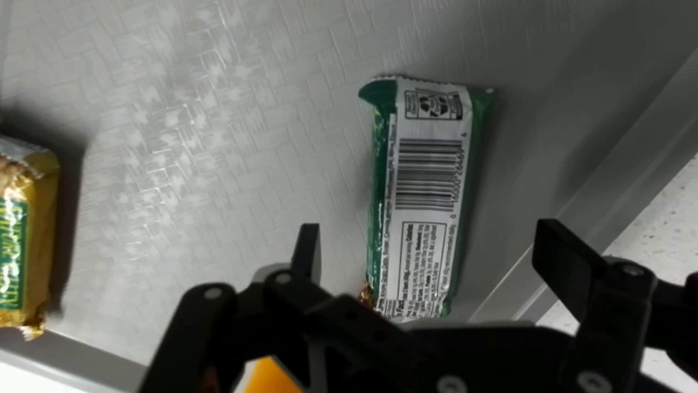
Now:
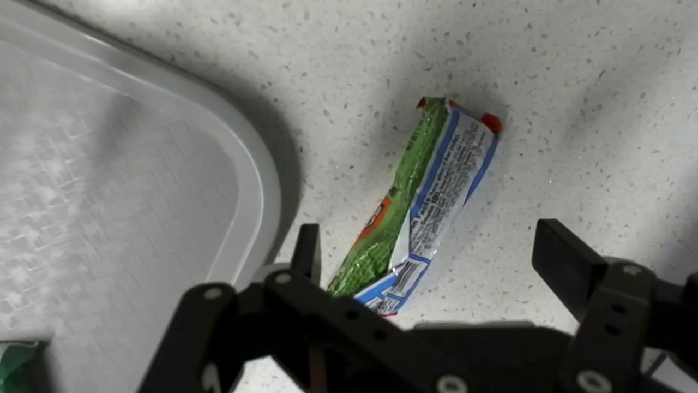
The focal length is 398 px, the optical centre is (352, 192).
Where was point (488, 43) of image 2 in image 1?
out of view
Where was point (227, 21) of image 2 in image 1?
out of view
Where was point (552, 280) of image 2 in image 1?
on the gripper
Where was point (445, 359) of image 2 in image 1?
on the gripper
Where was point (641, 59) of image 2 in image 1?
out of view
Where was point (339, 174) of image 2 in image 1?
out of view
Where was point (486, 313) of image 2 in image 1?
out of view
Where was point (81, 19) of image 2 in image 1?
out of view
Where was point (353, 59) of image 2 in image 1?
out of view
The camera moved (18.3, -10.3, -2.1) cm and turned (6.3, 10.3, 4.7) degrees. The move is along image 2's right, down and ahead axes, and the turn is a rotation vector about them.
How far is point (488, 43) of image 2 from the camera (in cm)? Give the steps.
In image 1: out of view, so can't triangulate
Depth ≈ 19.4 cm
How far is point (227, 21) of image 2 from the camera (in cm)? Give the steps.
In image 1: out of view, so can't triangulate
Depth ≈ 17.3 cm
